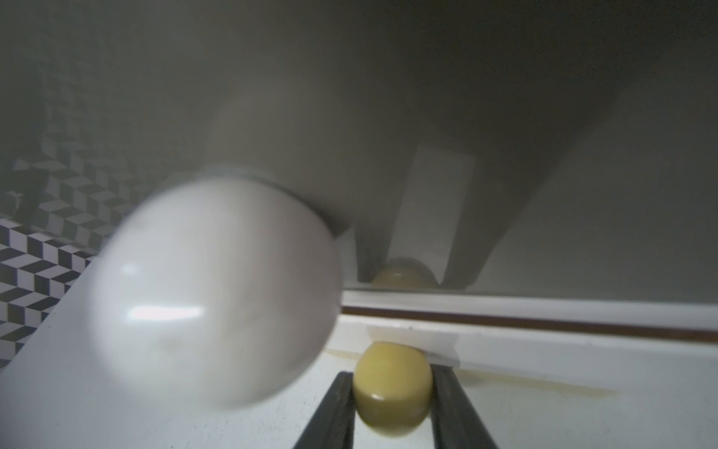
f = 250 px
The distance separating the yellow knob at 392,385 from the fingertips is 1.8 centimeters.
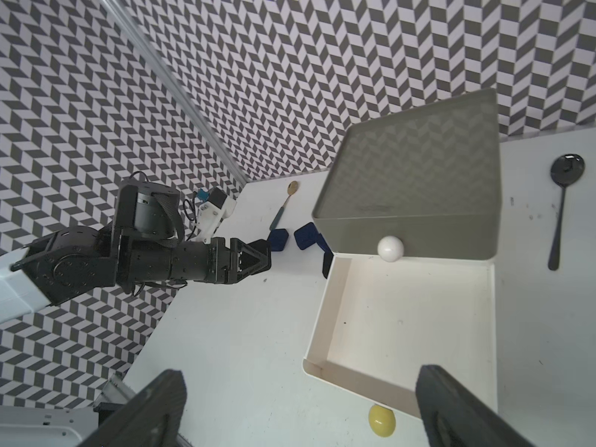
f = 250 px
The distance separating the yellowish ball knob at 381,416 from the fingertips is 23.2 centimeters.
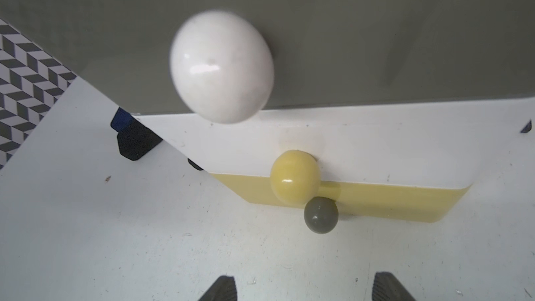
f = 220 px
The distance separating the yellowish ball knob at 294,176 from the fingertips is 4.6 centimeters.
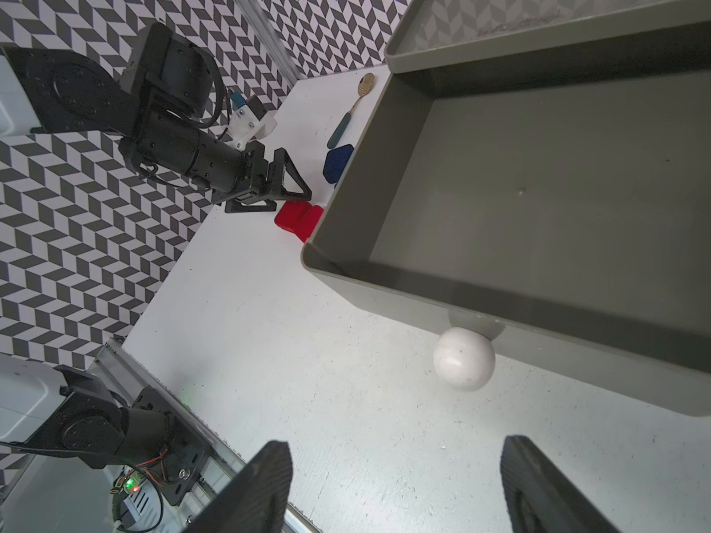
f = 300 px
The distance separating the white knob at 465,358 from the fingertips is 5.2 centimeters.
